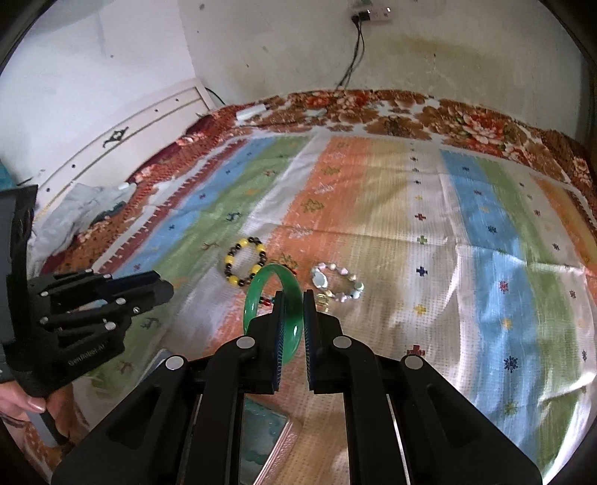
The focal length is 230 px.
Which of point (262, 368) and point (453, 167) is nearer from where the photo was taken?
point (262, 368)

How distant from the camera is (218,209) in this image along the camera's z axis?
449 mm

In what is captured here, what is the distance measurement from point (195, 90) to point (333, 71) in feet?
2.49

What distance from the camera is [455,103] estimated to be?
61.5cm

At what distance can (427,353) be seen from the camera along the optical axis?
0.636ft

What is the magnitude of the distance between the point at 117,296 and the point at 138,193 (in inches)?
25.92

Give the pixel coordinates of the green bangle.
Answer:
(260, 282)

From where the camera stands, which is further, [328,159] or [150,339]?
[328,159]

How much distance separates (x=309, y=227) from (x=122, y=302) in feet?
0.97

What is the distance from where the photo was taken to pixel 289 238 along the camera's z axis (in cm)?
35.9

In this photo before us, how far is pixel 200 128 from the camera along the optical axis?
91.7cm

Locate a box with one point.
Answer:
(268, 432)

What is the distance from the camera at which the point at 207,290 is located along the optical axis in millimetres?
302

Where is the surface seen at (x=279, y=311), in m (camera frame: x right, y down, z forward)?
(-0.008, 0.030, 0.100)

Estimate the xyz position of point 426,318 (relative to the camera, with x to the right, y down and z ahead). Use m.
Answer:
(0.150, 0.086, 0.227)

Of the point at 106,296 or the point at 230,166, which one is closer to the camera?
the point at 106,296

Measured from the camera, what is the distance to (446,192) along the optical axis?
376 mm

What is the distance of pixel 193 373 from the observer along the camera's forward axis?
65mm

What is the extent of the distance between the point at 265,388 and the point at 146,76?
1.31 metres
